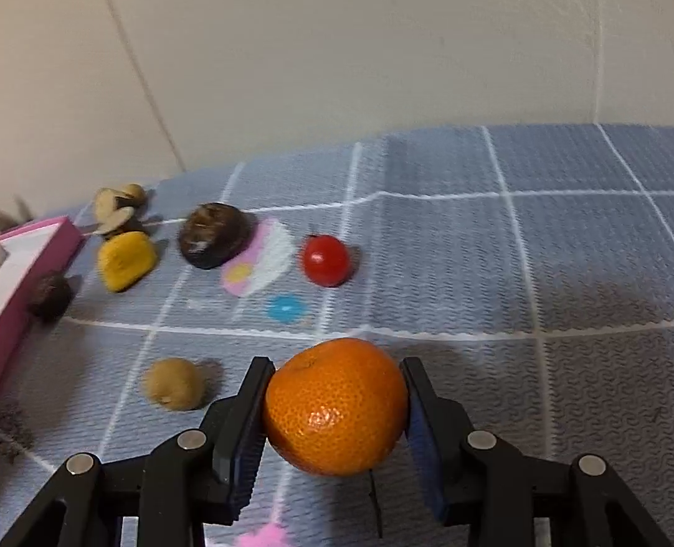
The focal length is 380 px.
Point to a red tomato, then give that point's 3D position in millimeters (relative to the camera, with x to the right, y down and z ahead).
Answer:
(324, 259), at (-6, -7, 193)

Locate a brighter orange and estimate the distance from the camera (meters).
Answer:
(335, 406), 0.088 meters

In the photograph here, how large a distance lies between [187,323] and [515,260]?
7.32 inches

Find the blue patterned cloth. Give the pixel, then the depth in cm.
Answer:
(592,328), 14.9 cm

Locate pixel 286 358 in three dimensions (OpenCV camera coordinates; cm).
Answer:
(-2.4, 4.0, 17.9)

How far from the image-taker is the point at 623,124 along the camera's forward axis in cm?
25.4

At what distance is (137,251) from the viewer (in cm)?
24.7

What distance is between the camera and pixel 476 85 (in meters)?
0.265

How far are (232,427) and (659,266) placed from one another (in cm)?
21.9

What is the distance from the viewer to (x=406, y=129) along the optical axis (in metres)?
0.303

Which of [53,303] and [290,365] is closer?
[290,365]

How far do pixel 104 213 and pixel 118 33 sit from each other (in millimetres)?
166

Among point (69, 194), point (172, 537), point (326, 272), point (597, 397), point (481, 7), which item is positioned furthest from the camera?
point (69, 194)

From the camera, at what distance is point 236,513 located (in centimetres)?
6.7

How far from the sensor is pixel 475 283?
0.603ft

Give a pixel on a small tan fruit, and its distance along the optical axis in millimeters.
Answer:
(173, 383), 157 millimeters

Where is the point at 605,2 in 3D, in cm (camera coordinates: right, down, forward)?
(21.1, -20.9, 18.6)

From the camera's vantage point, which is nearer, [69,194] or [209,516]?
[209,516]

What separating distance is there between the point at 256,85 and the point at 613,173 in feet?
0.948

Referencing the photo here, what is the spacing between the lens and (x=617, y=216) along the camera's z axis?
0.618 feet

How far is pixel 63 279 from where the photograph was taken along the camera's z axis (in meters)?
0.250
